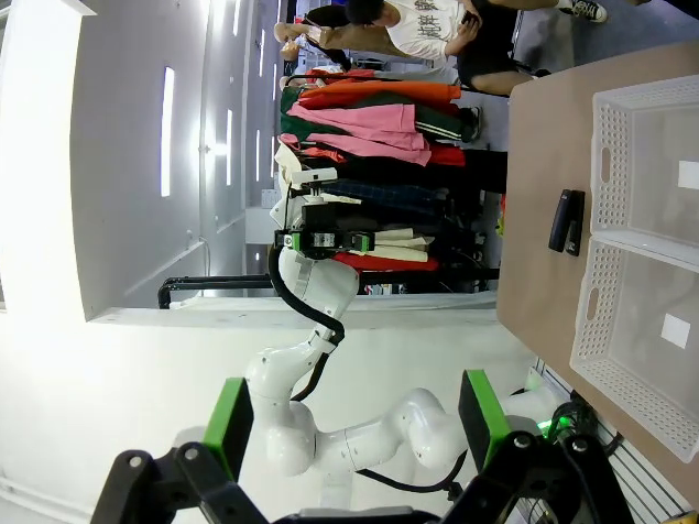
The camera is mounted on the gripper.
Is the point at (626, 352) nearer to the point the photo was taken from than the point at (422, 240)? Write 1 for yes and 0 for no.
1
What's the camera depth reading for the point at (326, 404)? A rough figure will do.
About 178 centimetres
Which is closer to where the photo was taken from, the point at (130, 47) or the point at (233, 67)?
The point at (130, 47)
